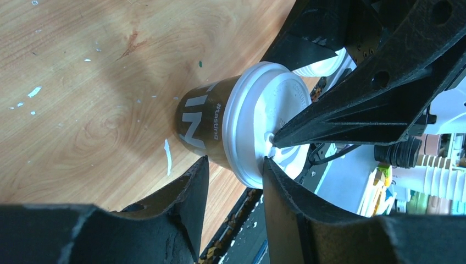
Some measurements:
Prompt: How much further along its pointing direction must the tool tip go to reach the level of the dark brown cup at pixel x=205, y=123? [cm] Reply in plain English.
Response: Approx. 3.0 centimeters.

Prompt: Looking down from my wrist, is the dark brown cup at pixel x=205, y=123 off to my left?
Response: yes

